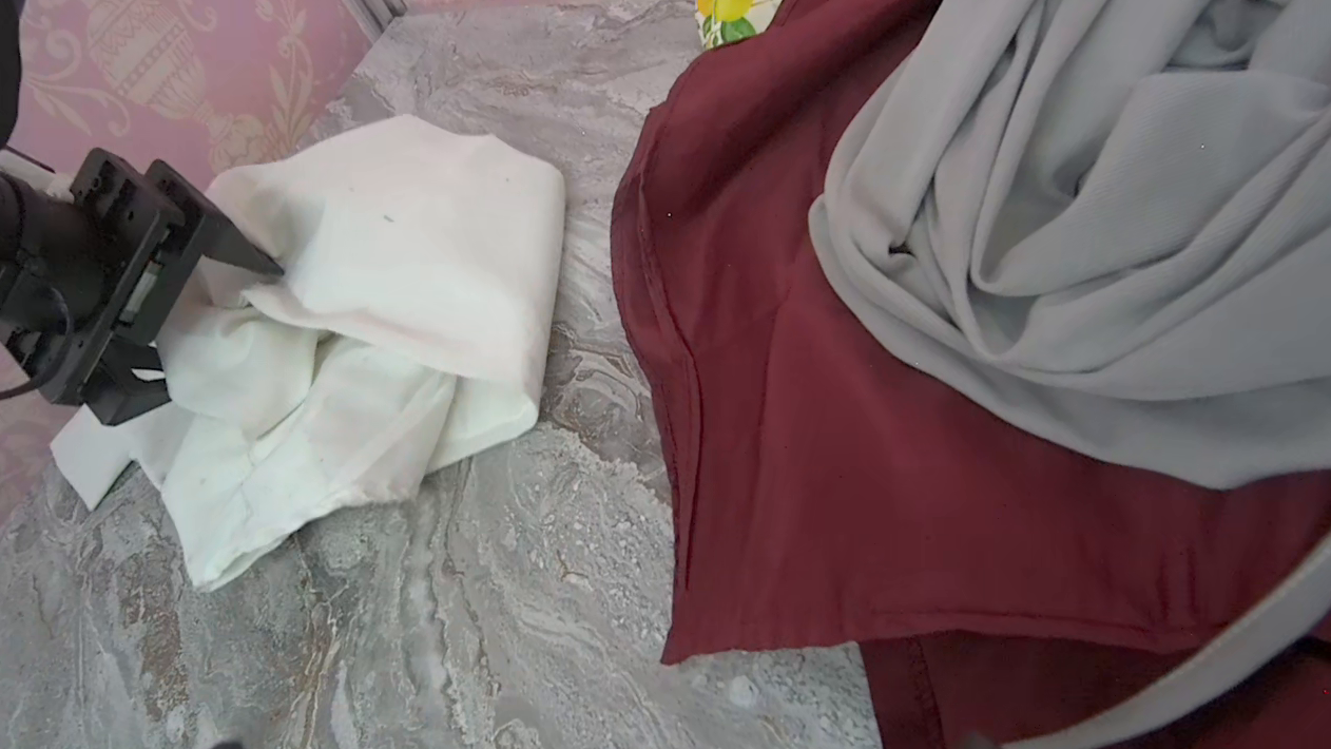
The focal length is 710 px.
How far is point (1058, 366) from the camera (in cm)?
18.8
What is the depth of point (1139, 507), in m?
0.19
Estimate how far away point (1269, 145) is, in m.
0.17
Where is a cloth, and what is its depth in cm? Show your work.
Pixel: (346, 375)
Endpoints: (237, 167), (393, 501)
Span in pixels = sqrt((393 - 237)^2 + (501 - 167)^2) = 369 px
Actual span ≈ 21.3 cm
Depth = focal length * actual span / span in pixels = 710 * 21.3 / 369 = 41.0 cm
